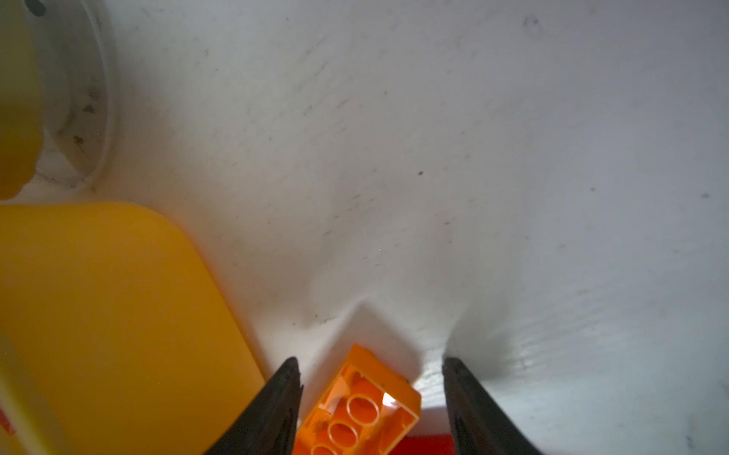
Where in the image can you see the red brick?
[430, 443]

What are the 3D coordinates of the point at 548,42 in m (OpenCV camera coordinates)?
(0.049, -0.047, 0.069)

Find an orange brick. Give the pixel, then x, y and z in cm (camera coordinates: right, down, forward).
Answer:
(367,402), at (0.0, 6.5, 9.9)

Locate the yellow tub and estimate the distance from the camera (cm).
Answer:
(118,315), 7.7 cm

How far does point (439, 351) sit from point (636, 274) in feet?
0.21

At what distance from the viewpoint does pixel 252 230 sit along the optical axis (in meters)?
0.11

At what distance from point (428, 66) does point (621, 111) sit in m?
0.05

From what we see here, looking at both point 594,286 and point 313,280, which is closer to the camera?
point 594,286

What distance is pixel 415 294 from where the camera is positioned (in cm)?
9.4

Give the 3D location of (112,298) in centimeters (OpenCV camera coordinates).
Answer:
(-7.8, 2.1, 7.7)

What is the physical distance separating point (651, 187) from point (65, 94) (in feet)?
0.72

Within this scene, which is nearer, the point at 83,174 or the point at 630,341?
the point at 630,341

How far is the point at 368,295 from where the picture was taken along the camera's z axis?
3.90 inches

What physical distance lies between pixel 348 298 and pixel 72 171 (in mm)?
145

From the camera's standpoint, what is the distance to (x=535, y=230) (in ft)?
0.26

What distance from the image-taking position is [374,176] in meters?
0.09

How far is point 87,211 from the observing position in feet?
0.29

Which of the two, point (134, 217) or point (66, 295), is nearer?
point (66, 295)

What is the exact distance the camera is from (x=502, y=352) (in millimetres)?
90

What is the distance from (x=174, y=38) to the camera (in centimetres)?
9.7
